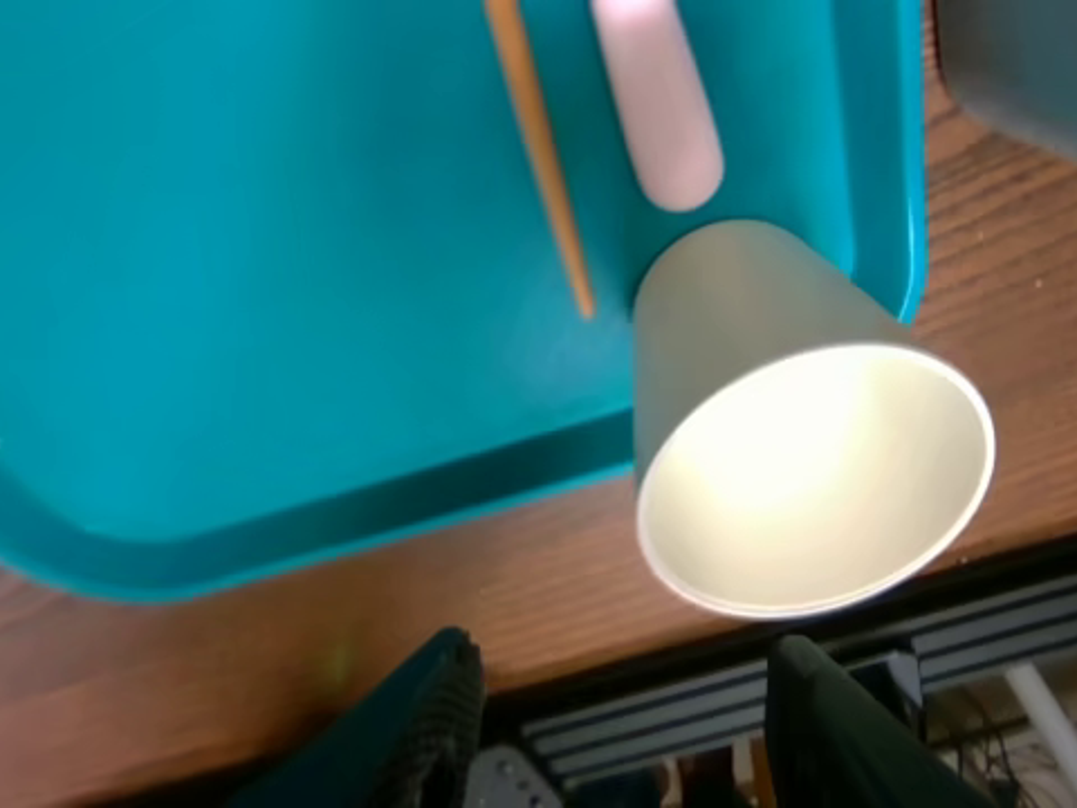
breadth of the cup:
0.069 m.
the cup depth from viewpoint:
0.169 m.
